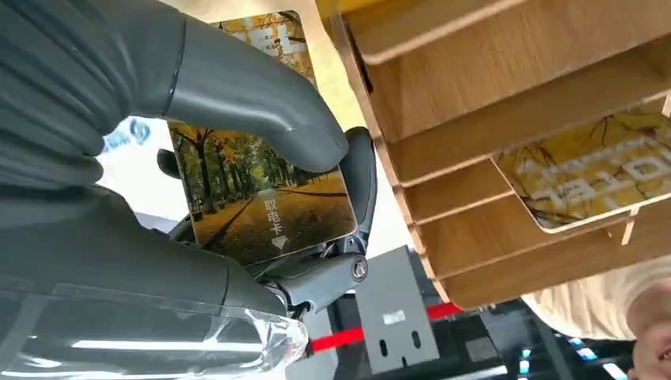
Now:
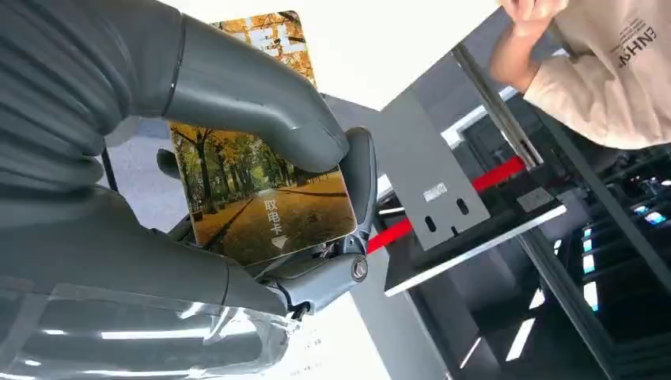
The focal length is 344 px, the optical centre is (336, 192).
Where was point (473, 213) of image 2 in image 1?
[424, 348]
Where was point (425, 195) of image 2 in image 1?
[386, 318]
